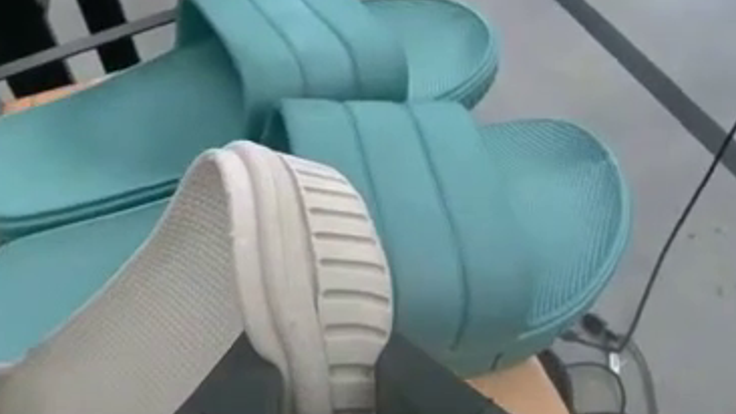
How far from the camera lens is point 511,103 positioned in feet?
6.01

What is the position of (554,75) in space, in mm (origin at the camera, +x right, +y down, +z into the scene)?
(494, -357, 1901)

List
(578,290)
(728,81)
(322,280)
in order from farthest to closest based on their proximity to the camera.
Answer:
(728,81) > (578,290) > (322,280)

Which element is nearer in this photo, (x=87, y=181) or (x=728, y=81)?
(x=87, y=181)

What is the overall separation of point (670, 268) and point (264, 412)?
5.044 ft

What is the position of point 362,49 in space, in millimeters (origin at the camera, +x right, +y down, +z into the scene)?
(-3, -66, 281)

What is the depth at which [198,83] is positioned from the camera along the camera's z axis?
1.007 feet

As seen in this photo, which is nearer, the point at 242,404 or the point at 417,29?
the point at 242,404

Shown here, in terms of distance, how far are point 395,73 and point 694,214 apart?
4.809 feet

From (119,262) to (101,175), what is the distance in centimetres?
4.5

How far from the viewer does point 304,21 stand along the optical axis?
285 millimetres

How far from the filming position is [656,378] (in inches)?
51.06

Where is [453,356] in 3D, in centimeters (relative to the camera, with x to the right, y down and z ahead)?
(2.8, 5.2, 23.0)

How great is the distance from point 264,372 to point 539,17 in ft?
7.08

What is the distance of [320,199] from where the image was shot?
0.11 m

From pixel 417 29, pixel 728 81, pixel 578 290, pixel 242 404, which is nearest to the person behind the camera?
pixel 242 404

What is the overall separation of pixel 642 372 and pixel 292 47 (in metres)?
1.22

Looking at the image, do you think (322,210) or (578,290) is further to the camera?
(578,290)

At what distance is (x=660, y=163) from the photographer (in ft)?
5.47

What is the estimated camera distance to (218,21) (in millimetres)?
273

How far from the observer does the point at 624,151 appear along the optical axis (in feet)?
5.58

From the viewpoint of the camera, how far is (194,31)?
0.32 meters

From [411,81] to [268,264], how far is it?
0.21m
